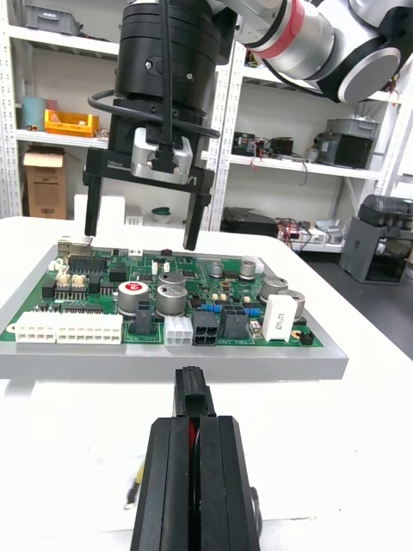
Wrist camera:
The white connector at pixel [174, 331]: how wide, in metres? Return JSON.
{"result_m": 0.016}

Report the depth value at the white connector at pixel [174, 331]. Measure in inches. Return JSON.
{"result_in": 7.1}

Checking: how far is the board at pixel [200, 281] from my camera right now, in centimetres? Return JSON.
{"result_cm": 26.9}

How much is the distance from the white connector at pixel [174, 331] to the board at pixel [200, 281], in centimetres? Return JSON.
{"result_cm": 9.3}

